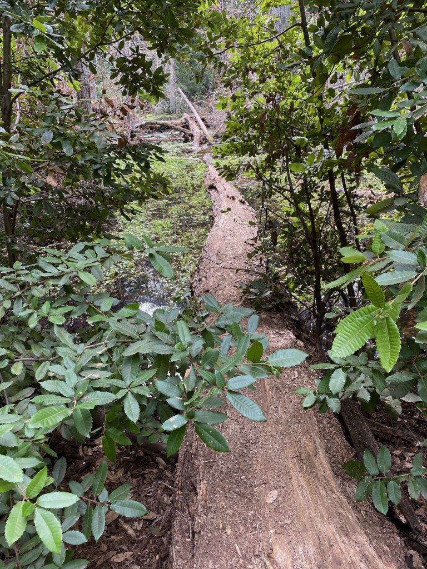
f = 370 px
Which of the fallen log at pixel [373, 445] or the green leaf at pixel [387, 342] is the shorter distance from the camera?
The green leaf is nearer the lens.
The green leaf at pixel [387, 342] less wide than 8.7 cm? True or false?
True
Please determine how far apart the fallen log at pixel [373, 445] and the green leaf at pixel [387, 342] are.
approx 102.6 cm
